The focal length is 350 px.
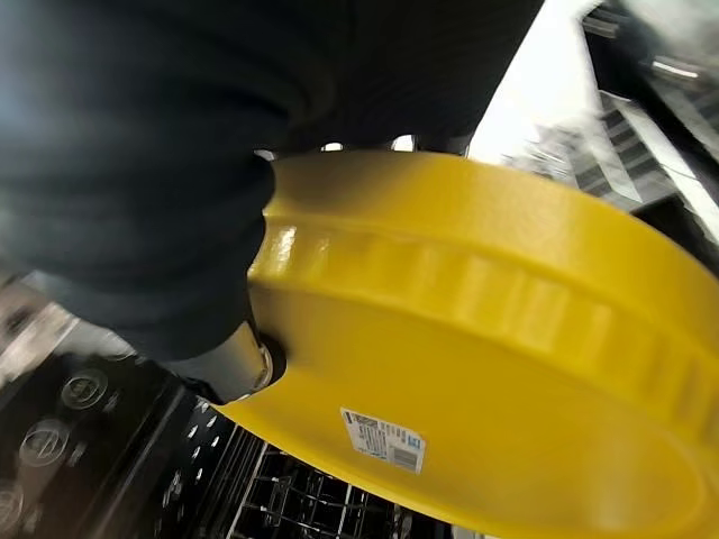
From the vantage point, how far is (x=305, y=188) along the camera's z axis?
0.09 meters

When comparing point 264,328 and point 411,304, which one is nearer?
point 411,304

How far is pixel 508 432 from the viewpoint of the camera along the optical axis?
11.1cm

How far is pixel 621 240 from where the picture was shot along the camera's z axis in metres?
0.07

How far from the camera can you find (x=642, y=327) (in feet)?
0.21

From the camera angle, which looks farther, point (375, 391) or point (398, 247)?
point (375, 391)

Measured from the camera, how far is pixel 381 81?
0.07 meters

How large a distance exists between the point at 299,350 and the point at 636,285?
0.288 ft

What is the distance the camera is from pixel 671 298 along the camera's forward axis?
67 mm

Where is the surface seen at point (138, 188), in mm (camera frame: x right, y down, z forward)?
(-28, -14, 49)

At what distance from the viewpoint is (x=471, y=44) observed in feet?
0.21

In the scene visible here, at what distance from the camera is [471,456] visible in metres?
0.14

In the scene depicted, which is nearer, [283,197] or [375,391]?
[283,197]

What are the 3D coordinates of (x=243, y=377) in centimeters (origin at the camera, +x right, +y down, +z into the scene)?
(-2.6, 2.3, 9.3)

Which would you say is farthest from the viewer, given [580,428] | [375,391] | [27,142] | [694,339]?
[375,391]

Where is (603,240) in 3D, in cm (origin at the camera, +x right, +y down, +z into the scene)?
(5.2, -1.0, 7.1)

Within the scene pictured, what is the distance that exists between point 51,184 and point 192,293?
0.03 metres

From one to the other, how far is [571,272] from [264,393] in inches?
5.29

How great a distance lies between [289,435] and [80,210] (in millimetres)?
174

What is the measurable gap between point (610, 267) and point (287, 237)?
0.219ft

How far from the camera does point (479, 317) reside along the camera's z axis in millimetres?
69

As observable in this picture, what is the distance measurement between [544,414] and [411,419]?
0.163 ft

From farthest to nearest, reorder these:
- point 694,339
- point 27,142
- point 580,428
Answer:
point 580,428 → point 694,339 → point 27,142
